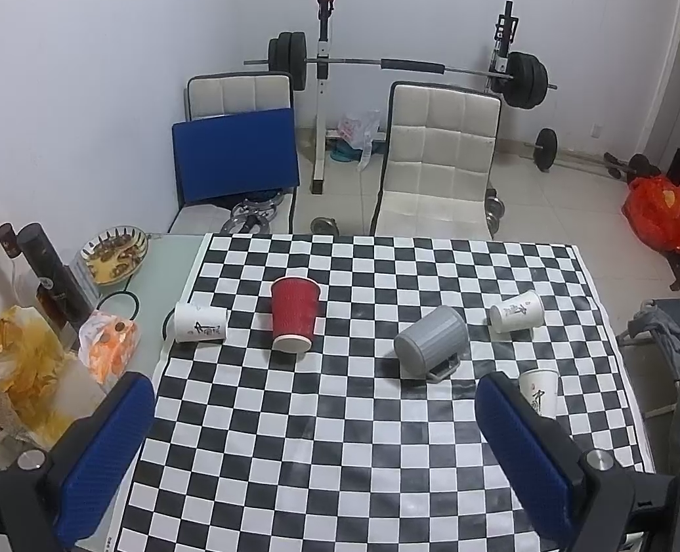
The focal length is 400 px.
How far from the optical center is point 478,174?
143.0 cm

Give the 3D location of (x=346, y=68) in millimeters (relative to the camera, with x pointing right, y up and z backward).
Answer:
(56, 1226, -2173)

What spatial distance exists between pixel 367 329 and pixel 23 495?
686 millimetres

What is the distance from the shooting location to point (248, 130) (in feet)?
4.44

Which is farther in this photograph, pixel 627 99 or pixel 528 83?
pixel 627 99

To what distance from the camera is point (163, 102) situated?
1.18 meters

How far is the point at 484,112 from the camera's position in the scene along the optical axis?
4.203 ft

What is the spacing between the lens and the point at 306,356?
27.03 inches

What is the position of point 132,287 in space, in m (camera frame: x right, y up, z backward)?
(-0.434, -0.028, -0.771)

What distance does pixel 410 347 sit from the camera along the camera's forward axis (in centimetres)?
62.8

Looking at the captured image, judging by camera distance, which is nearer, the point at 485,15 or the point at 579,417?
the point at 579,417

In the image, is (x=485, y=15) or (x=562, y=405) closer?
(x=562, y=405)

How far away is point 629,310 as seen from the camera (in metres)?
1.70

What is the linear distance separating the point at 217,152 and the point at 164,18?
1.765 feet

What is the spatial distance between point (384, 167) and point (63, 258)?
1.14 meters

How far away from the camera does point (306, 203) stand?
2146mm

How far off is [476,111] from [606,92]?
6.259 feet
